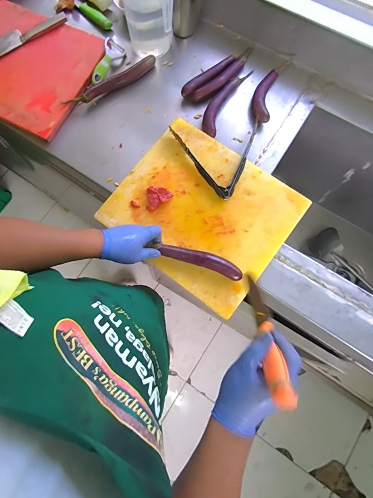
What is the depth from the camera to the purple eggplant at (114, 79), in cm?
74.0
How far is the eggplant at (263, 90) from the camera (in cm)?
71.6
